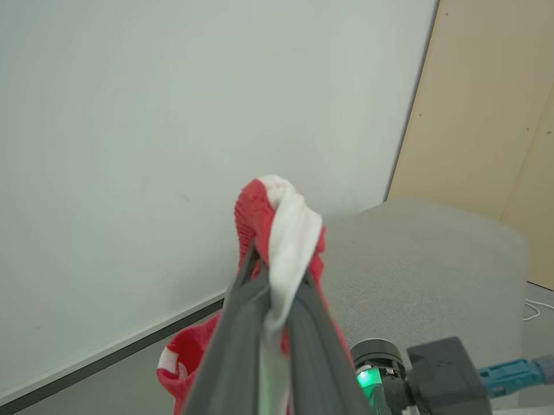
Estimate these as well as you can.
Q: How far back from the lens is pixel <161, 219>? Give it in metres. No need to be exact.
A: about 0.70 metres
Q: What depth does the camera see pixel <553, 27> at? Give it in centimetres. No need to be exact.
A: about 113 centimetres
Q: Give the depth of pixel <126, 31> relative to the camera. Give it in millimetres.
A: about 526 millimetres
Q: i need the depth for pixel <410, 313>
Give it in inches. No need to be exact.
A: about 21 inches
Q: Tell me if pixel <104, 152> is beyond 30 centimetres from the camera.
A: yes
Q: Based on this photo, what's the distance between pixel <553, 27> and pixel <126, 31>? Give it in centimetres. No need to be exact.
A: about 158 centimetres
